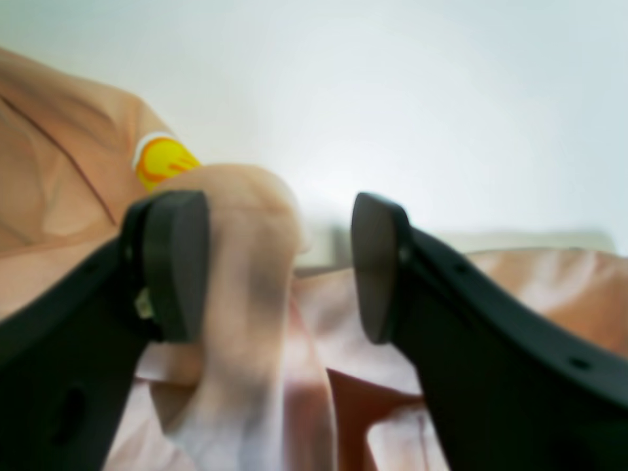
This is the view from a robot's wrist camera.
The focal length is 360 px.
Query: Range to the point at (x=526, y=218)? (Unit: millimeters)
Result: around 167 mm
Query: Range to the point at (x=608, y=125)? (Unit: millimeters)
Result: around 170 mm
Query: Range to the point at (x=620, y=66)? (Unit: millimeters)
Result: around 171 mm
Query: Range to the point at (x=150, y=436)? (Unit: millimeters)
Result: around 153 mm
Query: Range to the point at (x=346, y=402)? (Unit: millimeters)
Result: around 162 mm
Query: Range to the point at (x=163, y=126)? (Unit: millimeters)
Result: around 152 mm
